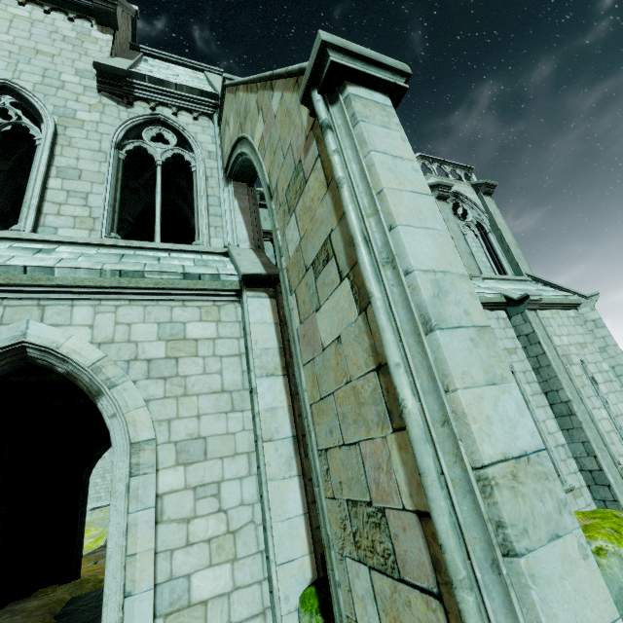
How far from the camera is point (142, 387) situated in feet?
16.0

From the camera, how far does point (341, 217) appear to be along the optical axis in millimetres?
2541

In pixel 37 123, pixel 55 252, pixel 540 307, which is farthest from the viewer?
pixel 540 307

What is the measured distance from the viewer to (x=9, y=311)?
468 cm

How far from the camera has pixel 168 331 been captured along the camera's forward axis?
540 cm

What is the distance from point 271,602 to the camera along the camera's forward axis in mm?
4250

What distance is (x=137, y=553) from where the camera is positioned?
13.0ft

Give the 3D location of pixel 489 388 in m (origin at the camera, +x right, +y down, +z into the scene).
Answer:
(0.99, 0.43, 1.73)

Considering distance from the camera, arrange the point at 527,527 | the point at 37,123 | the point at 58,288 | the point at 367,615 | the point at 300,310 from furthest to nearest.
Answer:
the point at 37,123, the point at 58,288, the point at 300,310, the point at 367,615, the point at 527,527

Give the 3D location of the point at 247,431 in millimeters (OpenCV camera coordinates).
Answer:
(-1056, 1991, 5160)

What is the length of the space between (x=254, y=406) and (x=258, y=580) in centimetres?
234

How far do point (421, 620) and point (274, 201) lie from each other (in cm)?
419

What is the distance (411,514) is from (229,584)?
388 centimetres

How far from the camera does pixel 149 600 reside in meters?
3.82

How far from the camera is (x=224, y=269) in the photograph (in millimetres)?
6289

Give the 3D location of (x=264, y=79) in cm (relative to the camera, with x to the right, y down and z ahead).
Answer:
(-68, -334, 448)

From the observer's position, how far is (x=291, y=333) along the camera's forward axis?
3727mm

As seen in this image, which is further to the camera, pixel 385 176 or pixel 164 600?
pixel 164 600

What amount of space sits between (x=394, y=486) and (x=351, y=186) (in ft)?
6.94

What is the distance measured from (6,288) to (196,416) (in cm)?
343

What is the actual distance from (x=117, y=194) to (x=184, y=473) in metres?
6.16

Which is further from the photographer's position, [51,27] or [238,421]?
[51,27]

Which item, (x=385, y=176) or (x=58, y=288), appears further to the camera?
(x=58, y=288)
